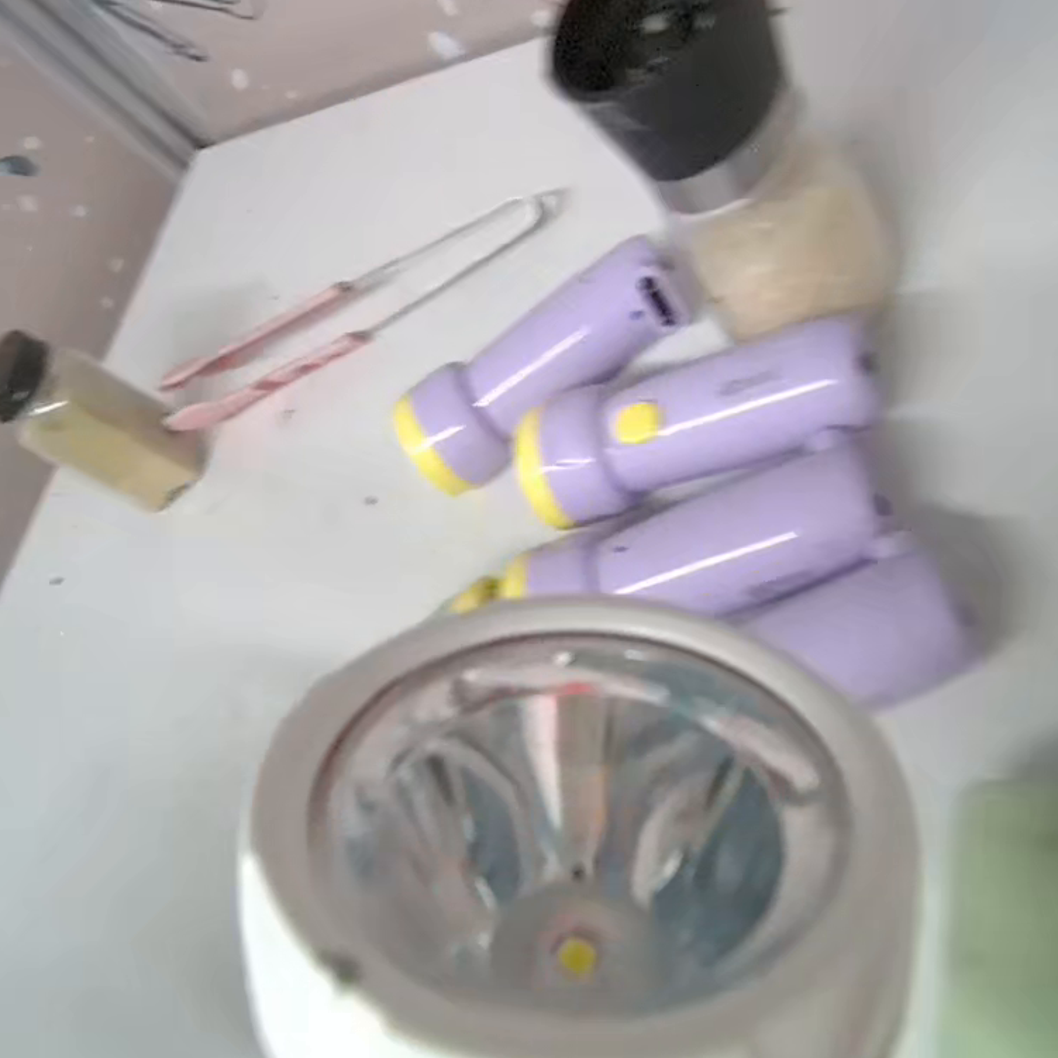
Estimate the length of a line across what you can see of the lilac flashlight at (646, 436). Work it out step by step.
Physical size ≈ 12.2 cm
Edge pixels: (517, 474), (874, 371)
Size in the image = √((874 − 517)² + (474 − 371)²) = 372 px
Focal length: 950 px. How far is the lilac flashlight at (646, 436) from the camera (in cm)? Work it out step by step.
Depth = focal length × physical size / size in the image = 950 × 12.2 / 372 = 31.2 cm
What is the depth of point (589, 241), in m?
0.42
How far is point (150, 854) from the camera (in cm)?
43.5
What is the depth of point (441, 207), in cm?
50.0
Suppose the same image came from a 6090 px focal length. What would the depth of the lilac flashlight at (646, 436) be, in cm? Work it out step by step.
Depth = focal length × physical size / size in the image = 6090 × 12.2 / 372 = 199.7 cm
